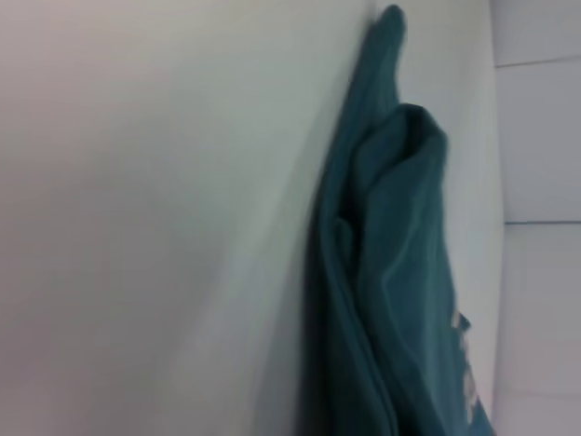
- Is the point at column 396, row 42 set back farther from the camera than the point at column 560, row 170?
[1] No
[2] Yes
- 1
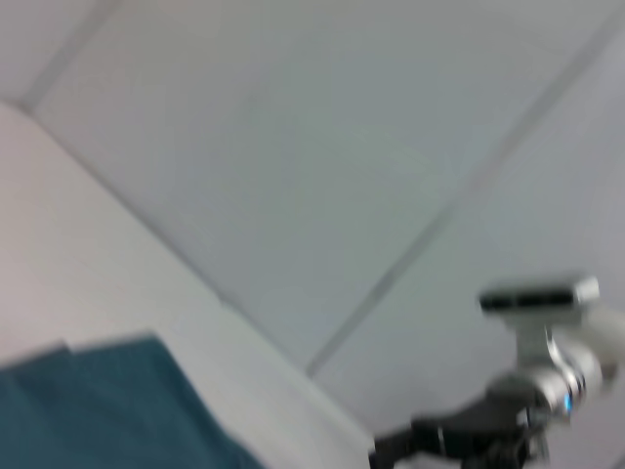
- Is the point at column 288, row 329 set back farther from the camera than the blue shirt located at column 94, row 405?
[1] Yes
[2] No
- 1
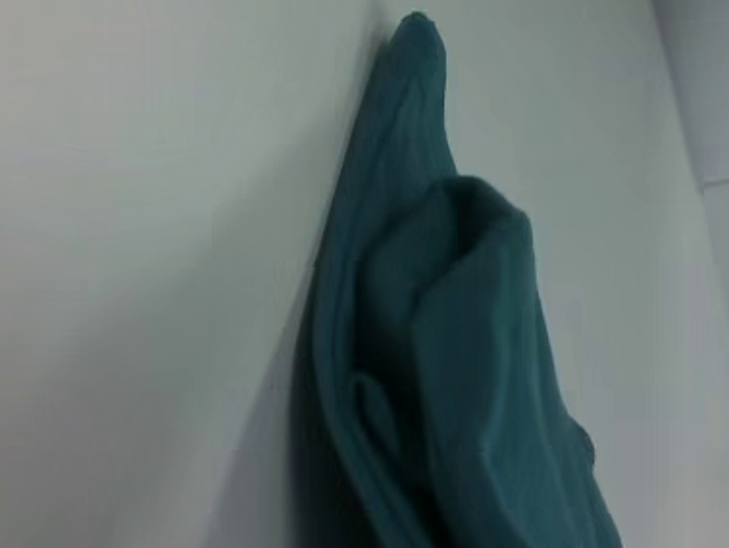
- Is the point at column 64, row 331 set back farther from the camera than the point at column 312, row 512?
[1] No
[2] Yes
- 1
